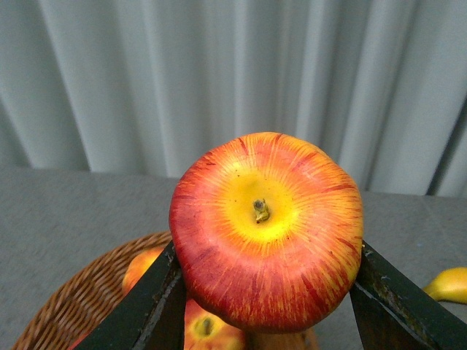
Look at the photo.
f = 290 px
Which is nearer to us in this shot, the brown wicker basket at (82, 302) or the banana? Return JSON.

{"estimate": "brown wicker basket"}

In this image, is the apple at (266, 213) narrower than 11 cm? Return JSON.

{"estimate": true}

